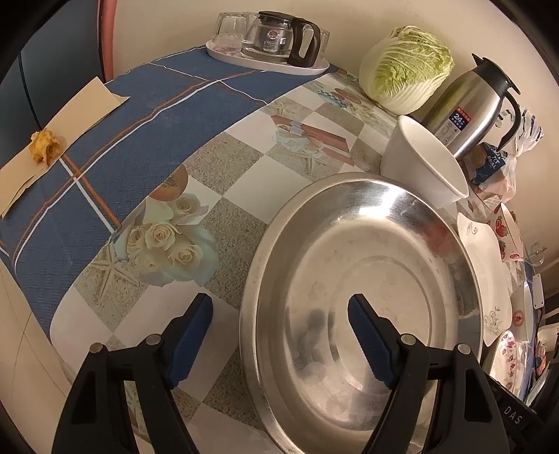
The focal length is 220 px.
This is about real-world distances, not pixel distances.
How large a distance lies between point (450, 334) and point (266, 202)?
0.715ft

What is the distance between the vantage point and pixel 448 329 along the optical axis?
150 mm

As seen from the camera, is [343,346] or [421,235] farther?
[421,235]

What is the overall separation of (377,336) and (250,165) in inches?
6.10

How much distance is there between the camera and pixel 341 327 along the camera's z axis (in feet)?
0.433

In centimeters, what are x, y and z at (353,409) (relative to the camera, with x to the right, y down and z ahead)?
(5.2, 11.7, 10.6)

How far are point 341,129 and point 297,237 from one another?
0.185 m

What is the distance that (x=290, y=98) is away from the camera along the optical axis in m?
0.242

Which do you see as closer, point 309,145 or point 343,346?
point 343,346

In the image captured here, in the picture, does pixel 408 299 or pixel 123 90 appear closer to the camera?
pixel 408 299

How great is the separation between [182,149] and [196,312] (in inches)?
5.62

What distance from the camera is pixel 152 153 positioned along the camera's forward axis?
0.155 m

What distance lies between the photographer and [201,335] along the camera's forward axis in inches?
3.72

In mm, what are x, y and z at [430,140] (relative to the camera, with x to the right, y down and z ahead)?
(194, -127, 202)

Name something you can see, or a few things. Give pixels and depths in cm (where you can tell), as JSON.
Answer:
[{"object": "food scrap", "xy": [45, 147]}, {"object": "cabbage", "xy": [405, 66]}, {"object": "steel thermos", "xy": [471, 108]}, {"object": "white square plate", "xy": [485, 265]}, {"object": "large steel basin", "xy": [367, 279], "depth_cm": 15.3}, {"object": "white bowl", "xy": [426, 164], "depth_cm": 14.8}]

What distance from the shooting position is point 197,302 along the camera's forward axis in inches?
3.93

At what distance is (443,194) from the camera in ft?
0.527

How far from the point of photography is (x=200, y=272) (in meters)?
0.126
